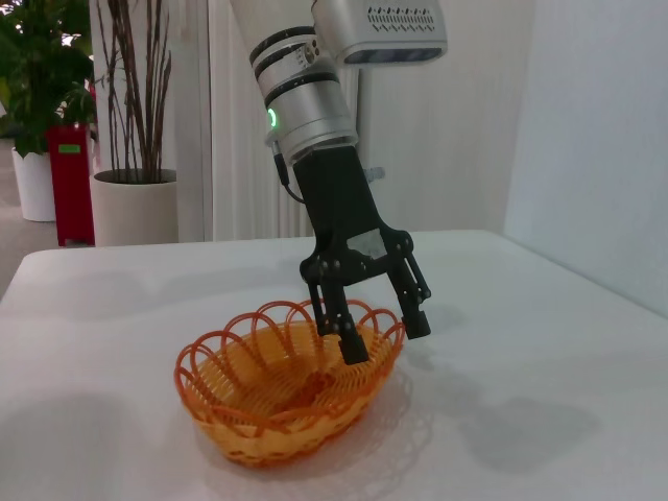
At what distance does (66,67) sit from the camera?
2.342m

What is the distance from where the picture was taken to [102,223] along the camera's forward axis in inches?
79.51

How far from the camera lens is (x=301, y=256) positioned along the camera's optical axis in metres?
0.739

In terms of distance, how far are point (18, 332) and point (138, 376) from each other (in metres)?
0.134

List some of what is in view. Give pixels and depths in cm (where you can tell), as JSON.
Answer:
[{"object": "basket", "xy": [270, 418]}, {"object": "red bin", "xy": [70, 177], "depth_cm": 259.3}]

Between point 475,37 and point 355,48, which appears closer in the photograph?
point 355,48

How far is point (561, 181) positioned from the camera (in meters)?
0.752

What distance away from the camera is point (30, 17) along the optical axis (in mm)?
2242

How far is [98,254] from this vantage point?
72.5 cm

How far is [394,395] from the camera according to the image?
0.437 m

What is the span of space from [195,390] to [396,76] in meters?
1.052

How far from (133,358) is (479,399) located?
25.5cm

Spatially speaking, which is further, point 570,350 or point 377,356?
point 570,350

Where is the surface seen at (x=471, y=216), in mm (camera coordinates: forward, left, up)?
(979, -202, 55)

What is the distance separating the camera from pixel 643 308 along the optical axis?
2.031ft

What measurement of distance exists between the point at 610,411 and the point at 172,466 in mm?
284

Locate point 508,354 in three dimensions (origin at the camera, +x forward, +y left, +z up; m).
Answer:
(0.507, -0.134, -0.082)

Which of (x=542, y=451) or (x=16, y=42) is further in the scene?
(x=16, y=42)
